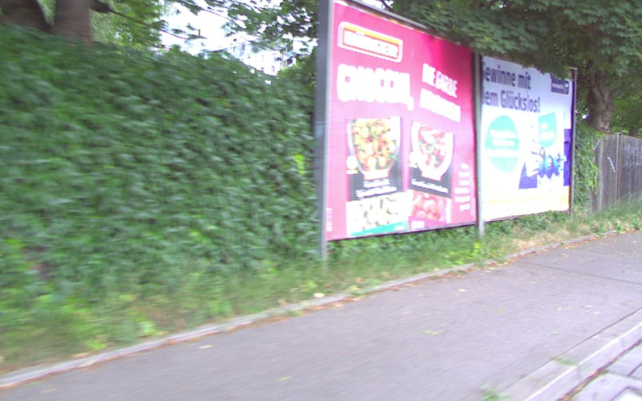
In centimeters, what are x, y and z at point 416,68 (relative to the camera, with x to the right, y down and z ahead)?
(125, -169, 778)

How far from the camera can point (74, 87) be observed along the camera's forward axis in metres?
4.20

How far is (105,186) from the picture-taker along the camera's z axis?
171 inches

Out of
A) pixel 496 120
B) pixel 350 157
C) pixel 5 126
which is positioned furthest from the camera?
pixel 496 120

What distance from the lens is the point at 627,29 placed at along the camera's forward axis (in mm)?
7289

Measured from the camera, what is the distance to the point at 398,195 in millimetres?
7523

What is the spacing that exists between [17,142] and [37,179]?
300mm

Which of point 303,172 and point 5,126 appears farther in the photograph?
point 303,172

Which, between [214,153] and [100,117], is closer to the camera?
[100,117]

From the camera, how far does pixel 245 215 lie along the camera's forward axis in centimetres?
551

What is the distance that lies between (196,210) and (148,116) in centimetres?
92

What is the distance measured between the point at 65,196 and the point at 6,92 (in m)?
0.87

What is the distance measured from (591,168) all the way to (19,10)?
11797 mm

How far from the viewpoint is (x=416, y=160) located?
7.86 meters

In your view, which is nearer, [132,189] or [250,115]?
[132,189]

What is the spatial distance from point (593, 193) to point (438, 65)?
626cm

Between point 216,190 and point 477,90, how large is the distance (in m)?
5.34

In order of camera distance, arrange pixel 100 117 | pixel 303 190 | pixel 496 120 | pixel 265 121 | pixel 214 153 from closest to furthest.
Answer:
pixel 100 117 → pixel 214 153 → pixel 265 121 → pixel 303 190 → pixel 496 120

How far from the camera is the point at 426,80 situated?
26.2 ft

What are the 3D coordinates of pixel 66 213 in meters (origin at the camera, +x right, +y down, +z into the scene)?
(-1.92, 0.11, 4.13)

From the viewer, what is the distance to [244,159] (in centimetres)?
557

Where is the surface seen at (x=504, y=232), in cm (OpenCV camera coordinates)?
(283, 46, 970)

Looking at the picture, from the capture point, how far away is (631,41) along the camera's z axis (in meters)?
7.36
